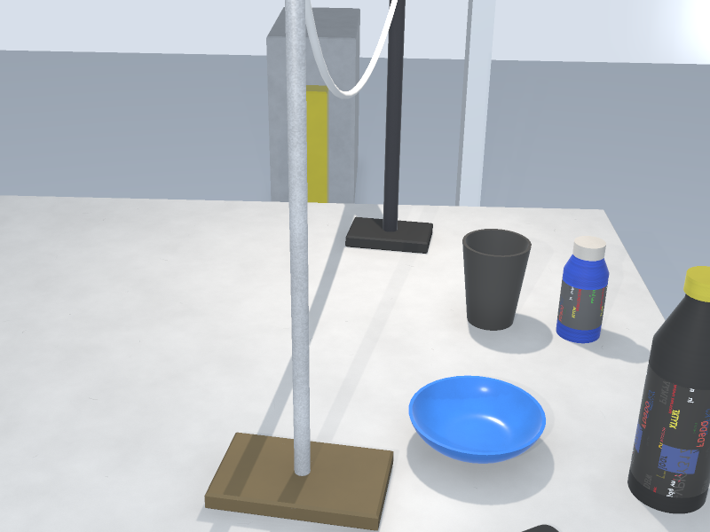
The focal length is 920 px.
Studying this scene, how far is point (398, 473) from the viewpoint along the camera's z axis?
0.719 metres

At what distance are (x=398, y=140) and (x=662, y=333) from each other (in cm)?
48.4

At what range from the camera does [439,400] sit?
2.576 feet

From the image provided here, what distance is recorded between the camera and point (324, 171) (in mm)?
2250

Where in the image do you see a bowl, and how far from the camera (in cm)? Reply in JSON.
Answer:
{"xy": [477, 418], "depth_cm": 77.9}

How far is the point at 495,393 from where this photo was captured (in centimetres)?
78.9

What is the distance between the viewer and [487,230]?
93.4cm

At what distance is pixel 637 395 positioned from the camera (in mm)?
822

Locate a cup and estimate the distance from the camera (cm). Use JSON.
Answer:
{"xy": [493, 276], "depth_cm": 88.9}

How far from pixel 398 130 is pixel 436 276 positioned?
0.173 metres

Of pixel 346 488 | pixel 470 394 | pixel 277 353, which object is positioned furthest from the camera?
pixel 277 353

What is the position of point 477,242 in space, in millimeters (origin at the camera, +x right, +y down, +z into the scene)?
(125, -24, 935)

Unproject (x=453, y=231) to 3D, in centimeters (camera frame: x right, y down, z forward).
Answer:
(12.2, -4.3, 114.6)

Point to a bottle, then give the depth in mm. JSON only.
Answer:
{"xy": [583, 292], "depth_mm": 879}

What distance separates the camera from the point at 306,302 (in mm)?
630

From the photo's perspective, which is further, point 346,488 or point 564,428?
point 564,428

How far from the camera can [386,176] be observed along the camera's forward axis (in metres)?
1.077

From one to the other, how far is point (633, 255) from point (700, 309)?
221.7 centimetres

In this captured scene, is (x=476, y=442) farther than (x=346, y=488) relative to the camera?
Yes

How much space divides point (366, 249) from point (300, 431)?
0.447 m
